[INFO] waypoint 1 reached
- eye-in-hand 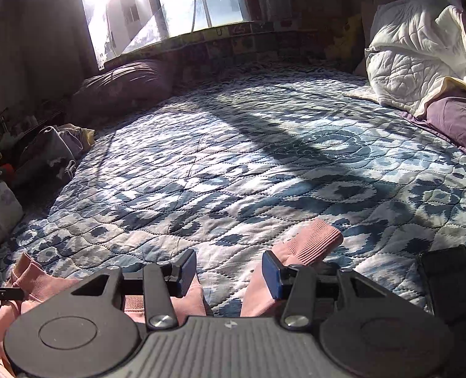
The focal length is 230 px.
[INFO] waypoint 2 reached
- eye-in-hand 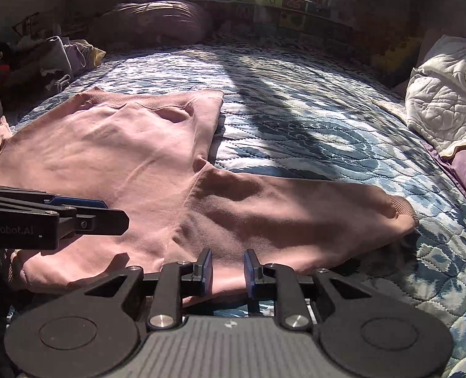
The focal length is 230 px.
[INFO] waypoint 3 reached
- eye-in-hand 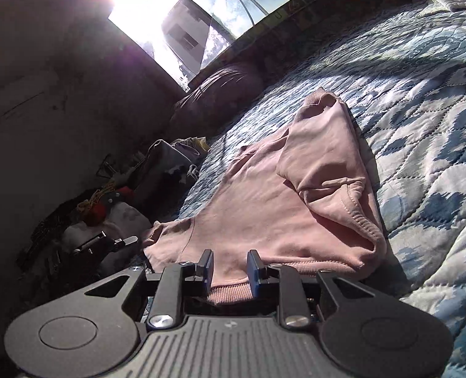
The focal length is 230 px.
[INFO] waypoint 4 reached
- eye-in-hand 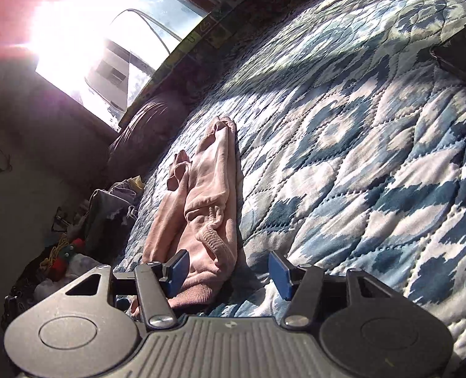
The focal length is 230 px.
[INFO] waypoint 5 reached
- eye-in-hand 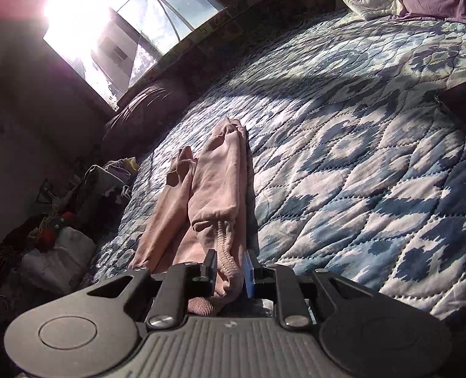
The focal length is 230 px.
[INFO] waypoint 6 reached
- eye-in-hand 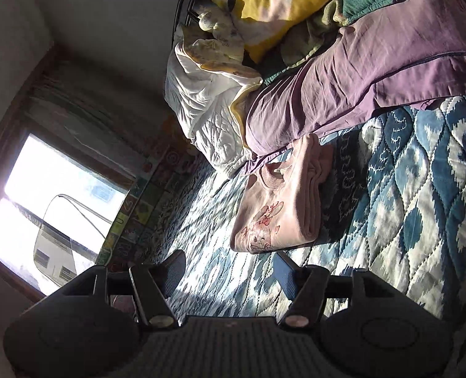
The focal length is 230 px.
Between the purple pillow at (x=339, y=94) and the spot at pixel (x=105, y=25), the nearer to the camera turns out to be the purple pillow at (x=339, y=94).
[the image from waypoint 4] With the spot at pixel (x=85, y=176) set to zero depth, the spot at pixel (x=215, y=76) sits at -494 mm.
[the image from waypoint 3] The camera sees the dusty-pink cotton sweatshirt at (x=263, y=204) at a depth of 270 mm.
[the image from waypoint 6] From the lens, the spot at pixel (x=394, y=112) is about 212 mm away.
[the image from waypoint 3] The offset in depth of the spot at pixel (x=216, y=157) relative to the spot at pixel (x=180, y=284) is 640 mm.
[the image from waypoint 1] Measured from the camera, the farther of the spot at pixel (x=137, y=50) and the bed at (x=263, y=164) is the spot at pixel (x=137, y=50).
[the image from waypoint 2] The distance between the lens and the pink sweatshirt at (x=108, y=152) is 241 mm.
